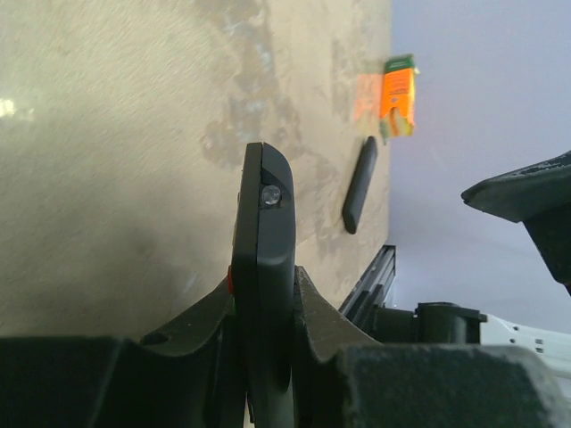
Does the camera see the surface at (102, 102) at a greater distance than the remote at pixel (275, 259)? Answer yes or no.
Yes
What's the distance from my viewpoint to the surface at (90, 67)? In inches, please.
4.4
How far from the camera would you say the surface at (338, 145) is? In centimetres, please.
37.7
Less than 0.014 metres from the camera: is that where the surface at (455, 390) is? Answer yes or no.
No
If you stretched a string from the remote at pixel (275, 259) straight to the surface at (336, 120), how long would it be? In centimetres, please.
31.9
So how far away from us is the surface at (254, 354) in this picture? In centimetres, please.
8.4
